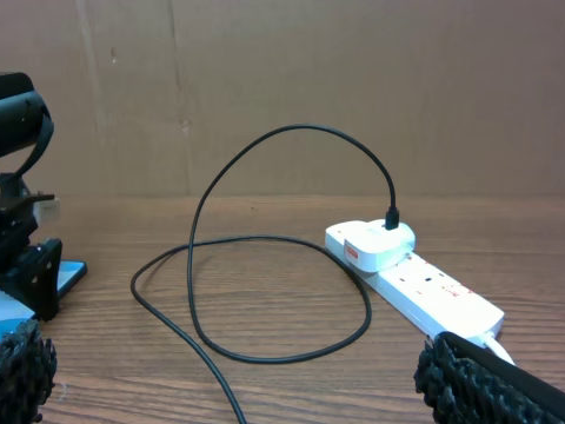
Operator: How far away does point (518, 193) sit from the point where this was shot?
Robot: ~62.1 centimetres
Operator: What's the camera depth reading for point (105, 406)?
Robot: ~27.9 centimetres
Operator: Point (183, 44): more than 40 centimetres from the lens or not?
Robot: yes
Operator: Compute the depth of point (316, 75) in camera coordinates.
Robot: ~55.5 centimetres
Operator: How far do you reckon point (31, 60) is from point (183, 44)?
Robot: ~24.7 centimetres
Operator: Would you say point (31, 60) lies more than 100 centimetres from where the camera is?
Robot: no
